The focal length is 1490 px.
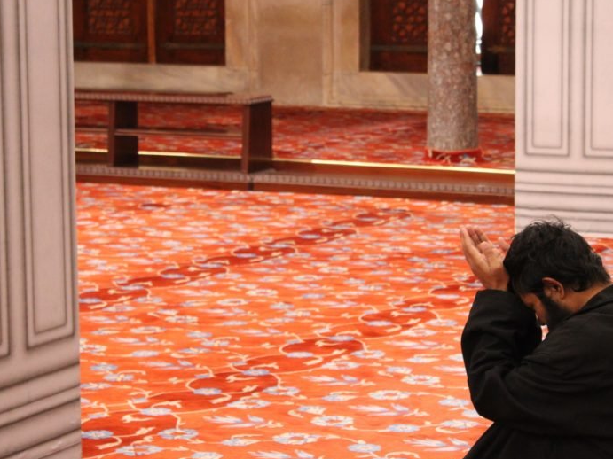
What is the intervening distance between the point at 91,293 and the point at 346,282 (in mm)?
1129

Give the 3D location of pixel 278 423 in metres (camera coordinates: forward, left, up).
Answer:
(4.42, 0.08, -0.58)

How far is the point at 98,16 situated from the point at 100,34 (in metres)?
0.19

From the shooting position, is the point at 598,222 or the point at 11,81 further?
the point at 598,222

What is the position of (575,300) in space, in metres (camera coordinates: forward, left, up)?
(2.76, -0.50, -0.13)

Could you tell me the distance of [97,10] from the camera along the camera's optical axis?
15606 mm

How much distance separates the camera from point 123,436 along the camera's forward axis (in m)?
4.30

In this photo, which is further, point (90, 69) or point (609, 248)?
point (90, 69)

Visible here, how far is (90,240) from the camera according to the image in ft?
25.9

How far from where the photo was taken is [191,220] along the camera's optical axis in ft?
28.2

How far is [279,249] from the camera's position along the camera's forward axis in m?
7.55

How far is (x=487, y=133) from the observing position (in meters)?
12.4

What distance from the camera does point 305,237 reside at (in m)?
7.93

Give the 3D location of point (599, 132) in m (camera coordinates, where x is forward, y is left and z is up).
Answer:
(7.67, -1.50, 0.50)

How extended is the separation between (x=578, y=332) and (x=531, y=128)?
17.1 ft

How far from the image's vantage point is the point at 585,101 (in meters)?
7.69

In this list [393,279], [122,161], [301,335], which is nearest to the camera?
[301,335]

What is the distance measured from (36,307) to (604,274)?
1619 mm

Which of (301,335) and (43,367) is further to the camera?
(301,335)

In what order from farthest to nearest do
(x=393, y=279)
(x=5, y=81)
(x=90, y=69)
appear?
(x=90, y=69), (x=393, y=279), (x=5, y=81)

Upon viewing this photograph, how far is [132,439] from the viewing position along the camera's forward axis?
14.0 ft

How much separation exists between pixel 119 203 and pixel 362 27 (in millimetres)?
5628

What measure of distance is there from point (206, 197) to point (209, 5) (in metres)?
5.87
